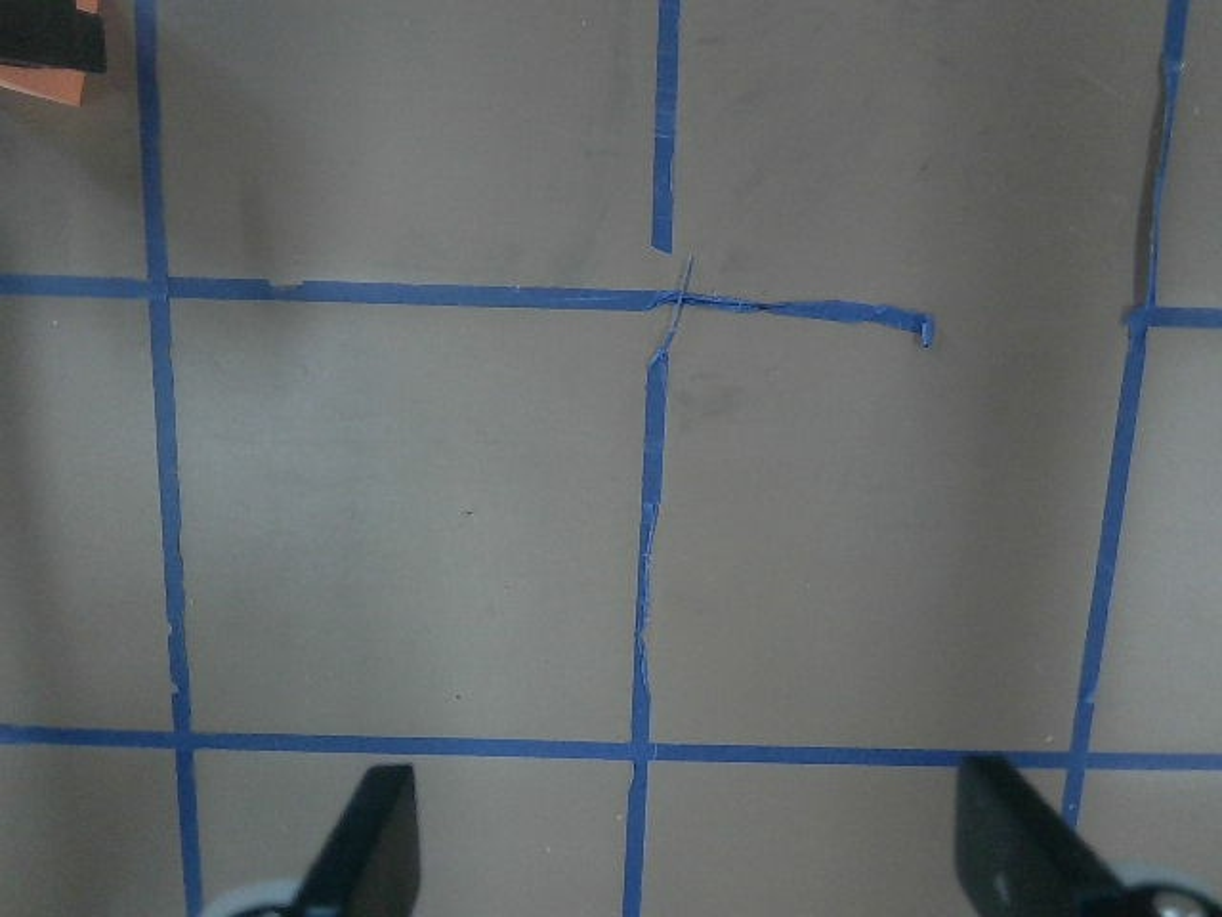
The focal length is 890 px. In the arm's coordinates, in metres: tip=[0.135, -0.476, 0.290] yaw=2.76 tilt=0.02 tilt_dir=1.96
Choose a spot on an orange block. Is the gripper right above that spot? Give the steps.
Orange block: at (52, 85)
Where the gripper would land: (635, 507)
Offset right in the picture ≈ -0.260 m
Offset up in the picture ≈ 0.205 m
Picture right, in the arm's axes = (cos(yaw), sin(yaw)) = (cos(2.76), sin(2.76)) = (-0.928, 0.372)
Picture up, in the arm's axes = (-sin(yaw), cos(yaw)) = (-0.372, -0.928)
Move = offset right · picture right + offset up · picture up = -0.260 · (-0.928, 0.372) + 0.205 · (-0.372, -0.928) = (0.165, -0.287) m
Target = tip + move = (0.135, -0.476) + (0.165, -0.287) = (0.300, -0.763) m
Length of the move = √(0.165² + (-0.287)²) = 0.331 m
Lined up (within 0.02 m)? 0.331 ≥ 0.02, so no
